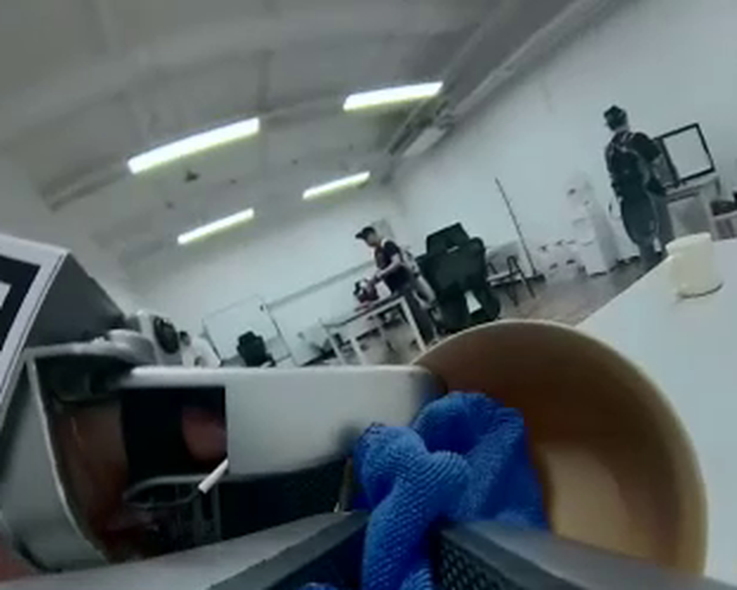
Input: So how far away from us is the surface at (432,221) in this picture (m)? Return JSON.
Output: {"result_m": 5.61}
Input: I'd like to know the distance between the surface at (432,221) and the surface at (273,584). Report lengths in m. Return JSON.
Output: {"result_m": 5.78}
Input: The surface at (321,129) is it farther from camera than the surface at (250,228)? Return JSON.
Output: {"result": false}
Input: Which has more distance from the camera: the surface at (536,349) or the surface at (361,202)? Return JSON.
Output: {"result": "surface at (361,202)"}
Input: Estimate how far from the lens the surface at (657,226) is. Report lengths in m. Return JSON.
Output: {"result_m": 2.29}
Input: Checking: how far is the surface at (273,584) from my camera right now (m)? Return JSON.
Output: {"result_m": 0.06}
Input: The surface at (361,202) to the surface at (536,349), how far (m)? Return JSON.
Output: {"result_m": 6.02}
